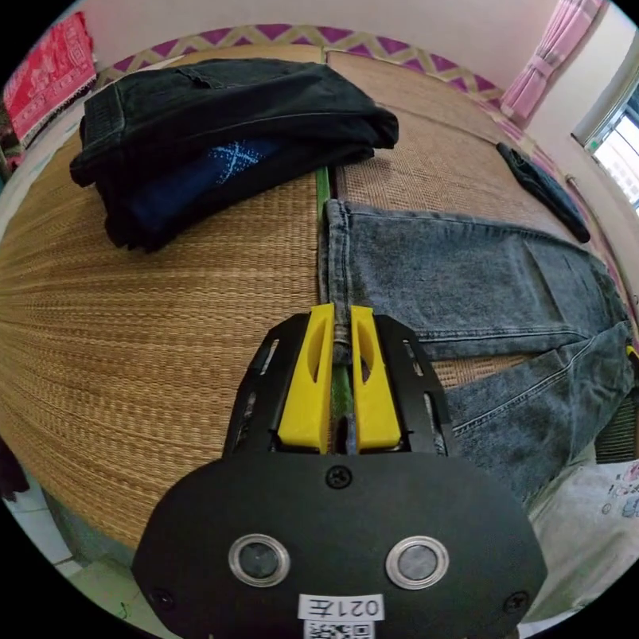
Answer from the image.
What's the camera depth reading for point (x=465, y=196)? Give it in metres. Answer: 0.281
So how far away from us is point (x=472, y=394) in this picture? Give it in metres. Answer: 0.181
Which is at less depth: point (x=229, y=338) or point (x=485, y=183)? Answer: point (x=229, y=338)
